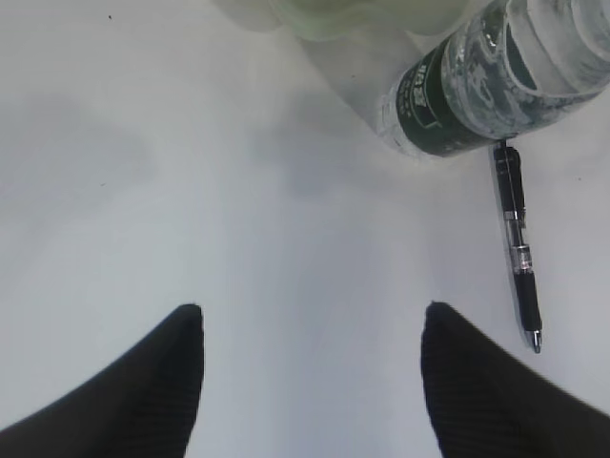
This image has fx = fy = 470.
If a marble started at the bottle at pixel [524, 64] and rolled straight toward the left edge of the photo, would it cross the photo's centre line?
yes

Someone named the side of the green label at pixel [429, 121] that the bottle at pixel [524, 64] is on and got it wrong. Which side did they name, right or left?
left

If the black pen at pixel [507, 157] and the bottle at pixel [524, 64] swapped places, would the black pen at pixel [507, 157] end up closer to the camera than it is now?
yes

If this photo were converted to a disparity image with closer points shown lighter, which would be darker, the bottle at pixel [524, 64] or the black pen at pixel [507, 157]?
the black pen

